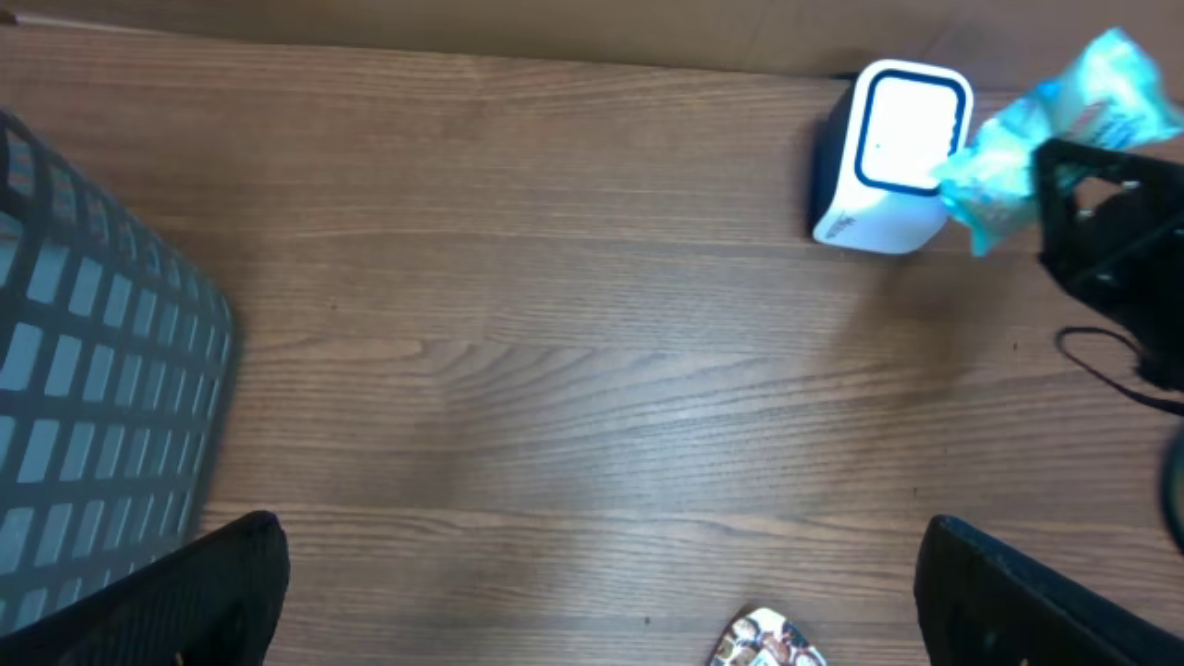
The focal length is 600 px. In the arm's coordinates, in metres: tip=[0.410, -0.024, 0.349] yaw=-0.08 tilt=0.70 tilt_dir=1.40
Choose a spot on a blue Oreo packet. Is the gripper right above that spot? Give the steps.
Blue Oreo packet: at (1099, 108)
Spot straight below the gripper: (553, 496)
Error right in the picture ≈ 0.266 m
Error up in the picture ≈ 0.196 m
Picture right, in the arm's axes = (cos(yaw), sin(yaw)) = (cos(-0.08), sin(-0.08)) = (0.997, -0.080)
Picture up, in the arm's axes = (-sin(yaw), cos(yaw)) = (0.080, 0.997)
Move = error right × picture right + error up × picture up = 0.266 × (0.997, -0.080) + 0.196 × (0.080, 0.997) = (0.281, 0.174) m
Goal = tip + move = (0.410, -0.024) + (0.281, 0.174) = (0.691, 0.150) m
Length of the move = √(0.281² + 0.174²) = 0.331 m
Lined up (within 0.02 m)? 0.331 ≥ 0.02, so no
